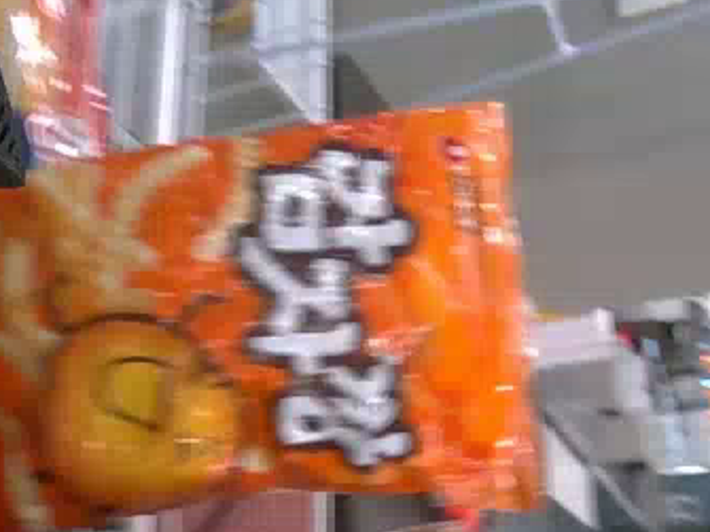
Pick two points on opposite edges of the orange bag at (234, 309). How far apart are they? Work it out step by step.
Real size: about 13.0 cm
Endpoints: (223, 140), (246, 491)
Size in pixels = sqrt((246 - 223)^2 + (491 - 140)^2) = 352 px
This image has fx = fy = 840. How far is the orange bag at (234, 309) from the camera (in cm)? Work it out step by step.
Depth = focal length * real size / size in pixels = 840 * 13.0 / 352 = 31.0 cm
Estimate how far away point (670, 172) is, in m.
1.663
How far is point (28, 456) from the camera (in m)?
0.298
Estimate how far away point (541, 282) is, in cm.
211.2
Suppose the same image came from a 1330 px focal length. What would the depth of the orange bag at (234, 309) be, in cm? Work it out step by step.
Depth = focal length * real size / size in pixels = 1330 * 13.0 / 352 = 49.1 cm
